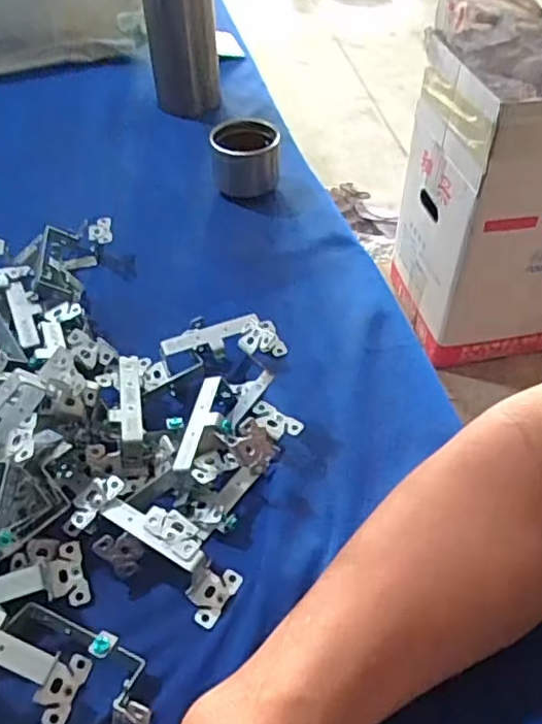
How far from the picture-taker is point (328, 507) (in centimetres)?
37.3

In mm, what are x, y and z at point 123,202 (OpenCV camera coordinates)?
(-140, -150, 587)

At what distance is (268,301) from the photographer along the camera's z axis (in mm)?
484

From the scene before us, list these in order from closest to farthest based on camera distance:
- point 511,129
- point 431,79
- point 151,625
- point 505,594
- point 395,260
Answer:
1. point 505,594
2. point 151,625
3. point 511,129
4. point 431,79
5. point 395,260

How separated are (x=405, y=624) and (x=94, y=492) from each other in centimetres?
17.6

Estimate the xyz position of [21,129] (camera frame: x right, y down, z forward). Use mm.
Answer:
(-284, -264, 703)

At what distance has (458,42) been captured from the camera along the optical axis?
3.376 ft

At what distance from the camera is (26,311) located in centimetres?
44.1

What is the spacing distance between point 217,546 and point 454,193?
839mm

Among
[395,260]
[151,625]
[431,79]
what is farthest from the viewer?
[395,260]

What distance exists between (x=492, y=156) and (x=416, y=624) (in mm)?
796

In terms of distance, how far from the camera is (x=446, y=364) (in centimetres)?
123.6

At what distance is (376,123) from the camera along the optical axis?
2.232 meters

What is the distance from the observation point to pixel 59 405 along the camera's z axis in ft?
1.183

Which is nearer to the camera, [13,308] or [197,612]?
[197,612]

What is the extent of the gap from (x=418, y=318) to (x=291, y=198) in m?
0.748

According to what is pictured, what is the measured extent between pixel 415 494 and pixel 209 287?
0.258 meters

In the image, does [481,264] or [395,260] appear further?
[395,260]

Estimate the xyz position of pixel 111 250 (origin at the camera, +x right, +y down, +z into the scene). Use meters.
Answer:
(-0.134, -0.094, 0.522)

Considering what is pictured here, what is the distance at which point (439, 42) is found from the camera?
1000 millimetres

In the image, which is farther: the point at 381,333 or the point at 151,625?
the point at 381,333

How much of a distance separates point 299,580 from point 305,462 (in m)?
0.077

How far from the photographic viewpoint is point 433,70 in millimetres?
1033
